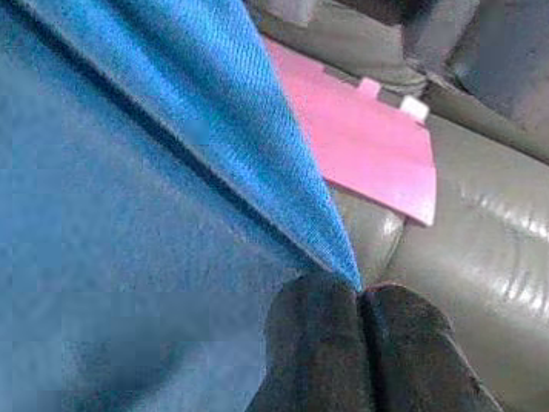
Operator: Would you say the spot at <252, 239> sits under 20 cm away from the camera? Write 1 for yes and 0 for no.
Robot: 1
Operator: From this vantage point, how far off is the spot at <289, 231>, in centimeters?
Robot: Approx. 9.7 cm.
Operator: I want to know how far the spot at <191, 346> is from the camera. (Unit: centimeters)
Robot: Approx. 11.7 cm.
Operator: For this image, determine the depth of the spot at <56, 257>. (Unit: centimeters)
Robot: Approx. 11.0 cm.
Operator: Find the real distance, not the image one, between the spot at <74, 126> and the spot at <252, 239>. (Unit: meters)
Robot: Approx. 0.031 m.
